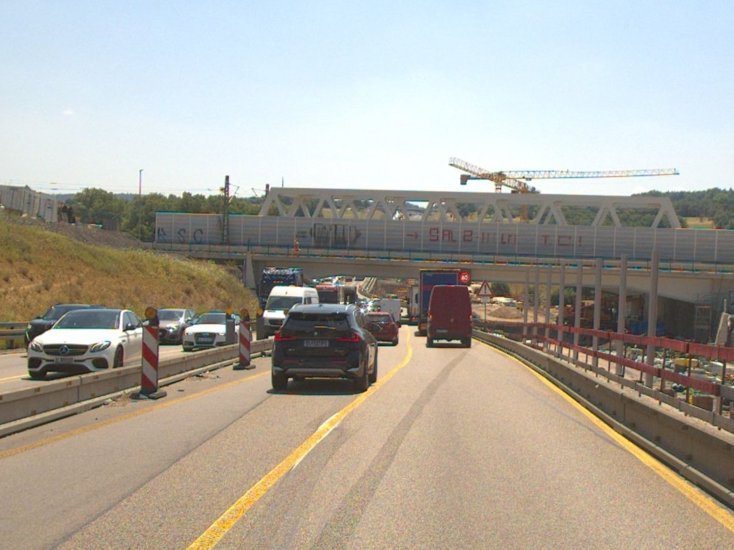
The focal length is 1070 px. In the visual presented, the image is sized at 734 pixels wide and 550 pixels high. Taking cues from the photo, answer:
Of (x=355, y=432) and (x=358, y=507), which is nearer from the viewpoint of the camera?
(x=358, y=507)

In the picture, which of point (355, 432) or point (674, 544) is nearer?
point (674, 544)

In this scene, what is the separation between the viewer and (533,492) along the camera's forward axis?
8930 mm

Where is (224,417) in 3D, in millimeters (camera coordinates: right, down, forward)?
(-1977, 1895, 15025)

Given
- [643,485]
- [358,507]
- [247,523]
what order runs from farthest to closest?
[643,485], [358,507], [247,523]

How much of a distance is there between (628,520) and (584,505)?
53 cm

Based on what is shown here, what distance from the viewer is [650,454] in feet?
37.3

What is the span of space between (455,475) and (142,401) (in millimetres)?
8918

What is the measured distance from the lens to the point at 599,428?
14103mm

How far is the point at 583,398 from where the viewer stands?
1806 centimetres

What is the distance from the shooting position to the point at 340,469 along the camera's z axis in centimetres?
1026

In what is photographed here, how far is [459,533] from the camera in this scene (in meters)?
7.33

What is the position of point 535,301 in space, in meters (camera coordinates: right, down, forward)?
(10.60, 1.57, 66.34)

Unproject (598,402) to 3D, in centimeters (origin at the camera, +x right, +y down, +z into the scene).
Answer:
(350, 184, 1586)

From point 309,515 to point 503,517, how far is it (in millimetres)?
1452

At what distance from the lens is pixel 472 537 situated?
727 cm

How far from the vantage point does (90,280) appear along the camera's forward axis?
62.6 m

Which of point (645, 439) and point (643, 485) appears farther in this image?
point (645, 439)

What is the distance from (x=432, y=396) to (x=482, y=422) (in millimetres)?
4408

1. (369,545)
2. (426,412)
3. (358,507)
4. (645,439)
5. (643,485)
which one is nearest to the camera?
(369,545)

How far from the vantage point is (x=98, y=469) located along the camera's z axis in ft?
33.3

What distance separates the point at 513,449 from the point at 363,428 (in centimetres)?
270

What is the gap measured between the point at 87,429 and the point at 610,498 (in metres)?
7.33
